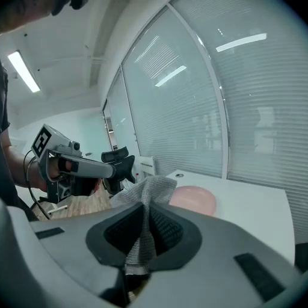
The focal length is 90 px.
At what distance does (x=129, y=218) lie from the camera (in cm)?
7.3

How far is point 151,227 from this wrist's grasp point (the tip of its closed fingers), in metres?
0.04

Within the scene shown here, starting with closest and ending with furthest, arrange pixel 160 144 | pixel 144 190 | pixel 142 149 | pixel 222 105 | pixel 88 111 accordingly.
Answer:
pixel 144 190 → pixel 222 105 → pixel 160 144 → pixel 142 149 → pixel 88 111

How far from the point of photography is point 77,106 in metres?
1.99

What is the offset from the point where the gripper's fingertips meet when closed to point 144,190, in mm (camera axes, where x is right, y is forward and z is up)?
(2, 5, 8)

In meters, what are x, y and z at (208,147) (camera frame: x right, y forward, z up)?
(0.366, 0.568, 0.047)

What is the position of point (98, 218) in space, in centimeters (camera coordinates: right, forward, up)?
(-4.4, 5.7, -5.3)

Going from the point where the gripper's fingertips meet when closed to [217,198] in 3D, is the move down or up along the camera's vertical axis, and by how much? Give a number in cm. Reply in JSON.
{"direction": "down", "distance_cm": 15.9}

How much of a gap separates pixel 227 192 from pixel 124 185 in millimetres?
1000

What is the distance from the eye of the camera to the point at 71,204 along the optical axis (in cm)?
142.0

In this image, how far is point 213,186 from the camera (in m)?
0.46

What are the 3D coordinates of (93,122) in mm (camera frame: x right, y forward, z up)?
(-1792, 2290, 928)

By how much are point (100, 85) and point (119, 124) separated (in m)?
1.62

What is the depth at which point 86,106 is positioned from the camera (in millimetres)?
2138

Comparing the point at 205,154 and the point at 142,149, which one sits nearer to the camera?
the point at 205,154

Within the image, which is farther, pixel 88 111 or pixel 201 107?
pixel 88 111

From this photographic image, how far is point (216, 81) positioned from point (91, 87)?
11.261 ft

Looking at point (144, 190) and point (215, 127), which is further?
point (215, 127)

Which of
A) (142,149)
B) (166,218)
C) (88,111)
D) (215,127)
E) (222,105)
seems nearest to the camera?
(166,218)

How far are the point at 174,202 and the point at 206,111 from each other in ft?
1.85

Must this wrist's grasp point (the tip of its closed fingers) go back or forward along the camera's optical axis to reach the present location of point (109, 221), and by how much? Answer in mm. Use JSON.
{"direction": "back", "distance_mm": 49}

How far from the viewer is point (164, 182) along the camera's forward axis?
11.6cm

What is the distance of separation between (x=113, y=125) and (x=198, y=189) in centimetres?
205.0

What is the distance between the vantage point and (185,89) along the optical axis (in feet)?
1.82

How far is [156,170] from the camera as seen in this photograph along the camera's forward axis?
1.09 meters

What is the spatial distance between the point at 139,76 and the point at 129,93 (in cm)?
30.2

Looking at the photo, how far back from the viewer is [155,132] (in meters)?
0.92
